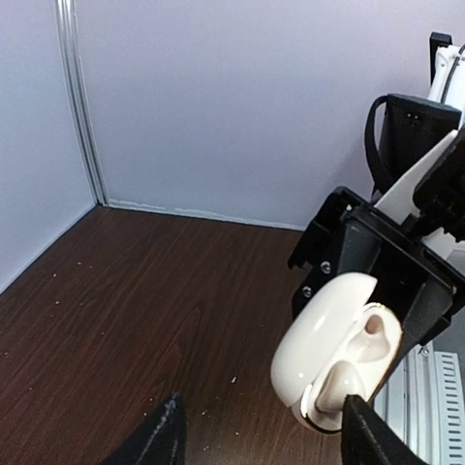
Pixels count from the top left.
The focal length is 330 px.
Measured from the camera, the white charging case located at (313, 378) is 0.09 metres away.
